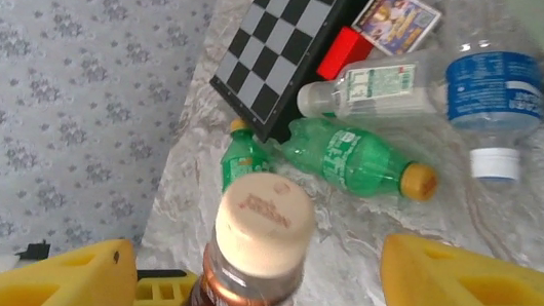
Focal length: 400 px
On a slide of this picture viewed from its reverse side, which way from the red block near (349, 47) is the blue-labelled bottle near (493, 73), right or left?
left
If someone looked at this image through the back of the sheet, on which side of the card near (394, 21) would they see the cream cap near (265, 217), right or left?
right
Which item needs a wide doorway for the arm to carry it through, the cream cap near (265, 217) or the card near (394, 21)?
the card
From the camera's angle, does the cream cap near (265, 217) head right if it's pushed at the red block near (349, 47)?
yes
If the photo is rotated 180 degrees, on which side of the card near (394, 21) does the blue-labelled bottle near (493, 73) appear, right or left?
left
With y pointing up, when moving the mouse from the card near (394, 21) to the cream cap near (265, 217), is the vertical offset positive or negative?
negative
